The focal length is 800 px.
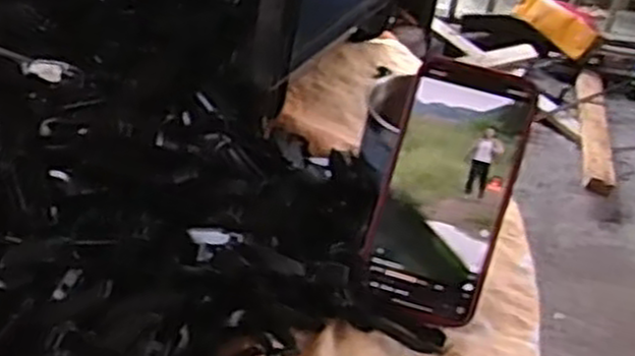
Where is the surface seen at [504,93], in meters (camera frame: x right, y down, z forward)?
(0.116, -0.053, 0.515)

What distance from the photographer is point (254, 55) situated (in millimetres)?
553

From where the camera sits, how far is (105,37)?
642 millimetres

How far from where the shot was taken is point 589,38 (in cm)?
263.3

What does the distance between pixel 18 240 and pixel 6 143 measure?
0.216ft

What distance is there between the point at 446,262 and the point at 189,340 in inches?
6.80

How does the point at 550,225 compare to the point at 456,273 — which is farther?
the point at 550,225

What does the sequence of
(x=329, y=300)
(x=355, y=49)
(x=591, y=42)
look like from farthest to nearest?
(x=591, y=42) → (x=355, y=49) → (x=329, y=300)

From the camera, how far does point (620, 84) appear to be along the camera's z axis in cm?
261.6

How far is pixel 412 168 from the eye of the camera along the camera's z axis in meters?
0.52

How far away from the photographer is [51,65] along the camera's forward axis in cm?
60.8

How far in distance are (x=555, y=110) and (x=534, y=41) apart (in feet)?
1.00

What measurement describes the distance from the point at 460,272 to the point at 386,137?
0.11 meters

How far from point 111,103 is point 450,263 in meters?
0.26

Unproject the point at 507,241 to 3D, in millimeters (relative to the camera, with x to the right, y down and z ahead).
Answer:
(139, 47, 604)

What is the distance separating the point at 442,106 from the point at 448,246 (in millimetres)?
90

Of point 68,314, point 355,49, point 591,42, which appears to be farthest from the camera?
point 591,42

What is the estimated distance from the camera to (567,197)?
7.103 ft

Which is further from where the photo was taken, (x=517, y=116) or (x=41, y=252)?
(x=517, y=116)

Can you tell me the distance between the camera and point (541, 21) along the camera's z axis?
279.4 cm

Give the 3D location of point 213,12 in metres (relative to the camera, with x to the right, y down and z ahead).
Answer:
(-0.085, -0.134, 0.650)

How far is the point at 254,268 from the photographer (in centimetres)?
47.9
